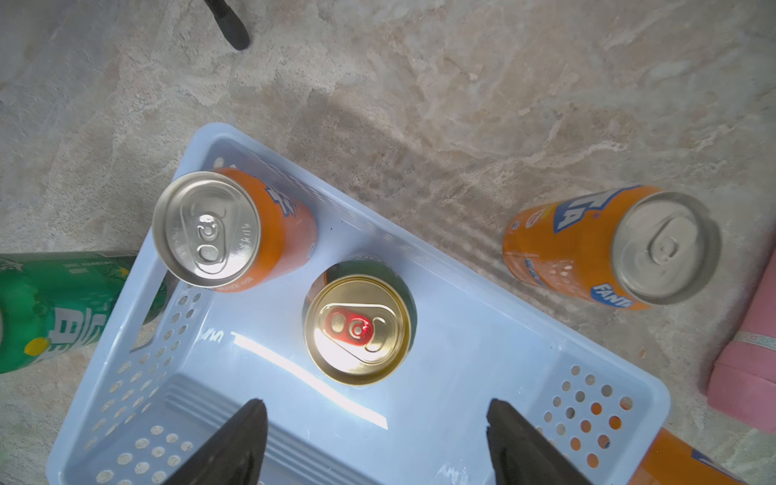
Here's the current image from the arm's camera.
Suppose the dark green gold-topped can located at column 356, row 330 got nudged directly toward the orange can located at column 219, row 229. Would it move to the left or right in the image?

Left

With x increasing rightward in the image, would sorting the list [the dark green gold-topped can located at column 356, row 330, the orange can located at column 219, row 229] by ascending x leave it unchanged?

No

